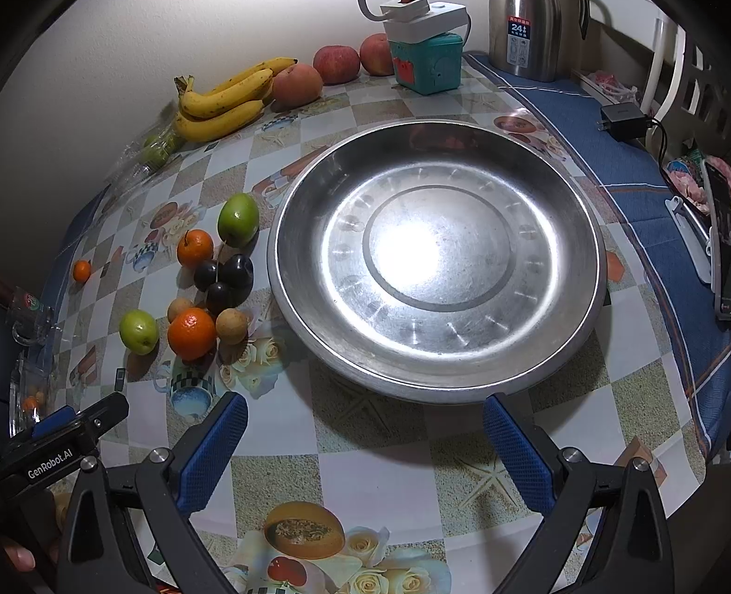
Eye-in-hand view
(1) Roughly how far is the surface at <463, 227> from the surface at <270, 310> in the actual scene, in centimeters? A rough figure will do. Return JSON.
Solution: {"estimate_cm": 16}
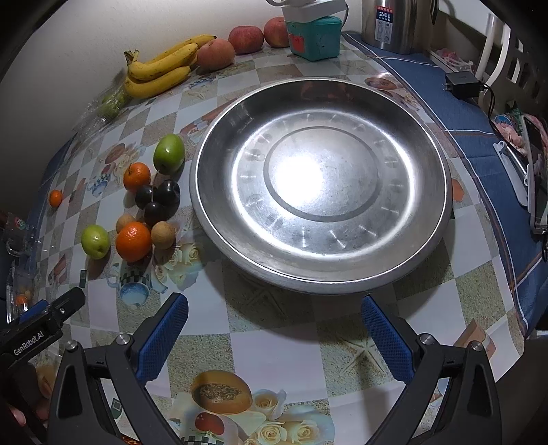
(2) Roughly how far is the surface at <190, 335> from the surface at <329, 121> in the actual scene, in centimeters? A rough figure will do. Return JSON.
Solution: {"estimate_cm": 26}
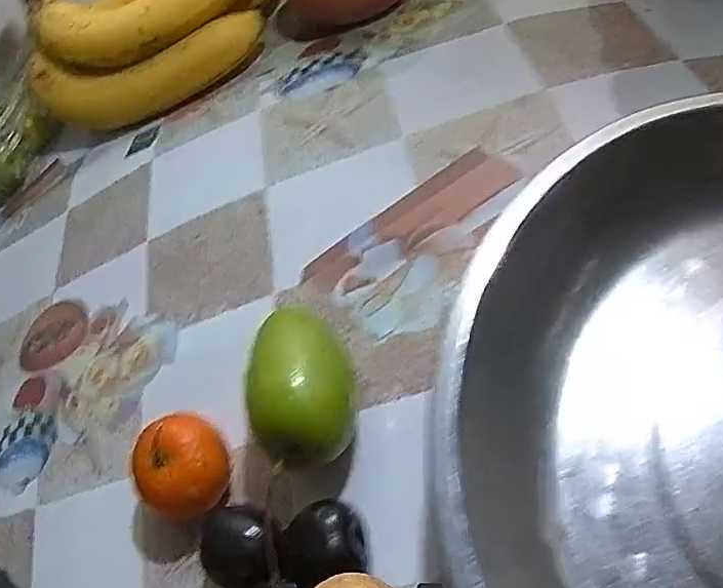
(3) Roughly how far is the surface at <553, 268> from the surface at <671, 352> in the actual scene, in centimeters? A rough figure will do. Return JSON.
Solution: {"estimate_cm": 5}
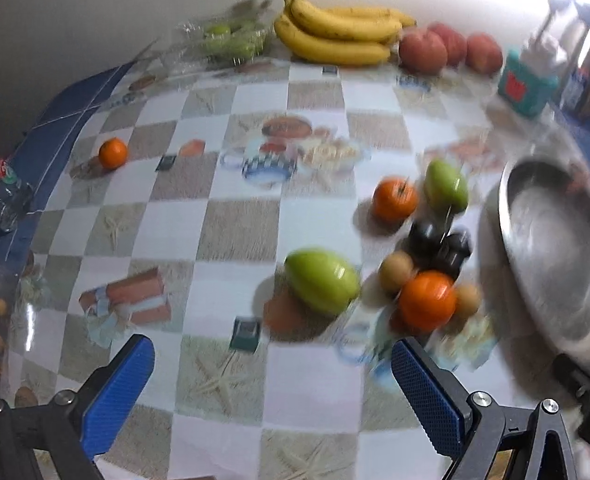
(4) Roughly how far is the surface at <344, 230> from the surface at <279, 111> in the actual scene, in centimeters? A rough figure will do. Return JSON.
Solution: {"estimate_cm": 17}
